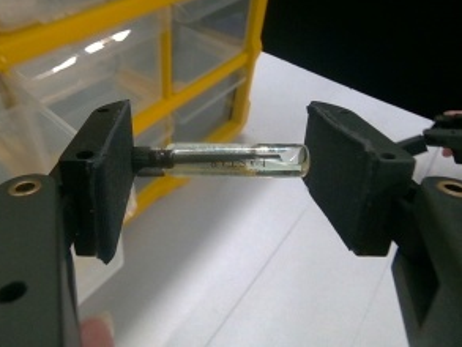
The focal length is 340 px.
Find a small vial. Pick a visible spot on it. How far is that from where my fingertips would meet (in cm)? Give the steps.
Where the fingertips would meet: pixel (212, 143), depth: about 10.8 cm
Small vial: pixel (188, 160), depth: about 9.2 cm
Forward = object depth - fingertip depth = 9.2 - 10.8 = -1.6 cm
Right of the fingertips: about -0.7 cm
Down from the fingertips: about 0.5 cm
Total distance = sqrt(forward^2 + right^2 + down^2) = sqrt((-1.6)^2 + (-0.7)^2 + 0.5^2) = 1.8 cm
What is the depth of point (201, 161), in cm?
9.2
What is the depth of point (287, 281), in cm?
31.5
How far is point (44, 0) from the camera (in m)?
0.177
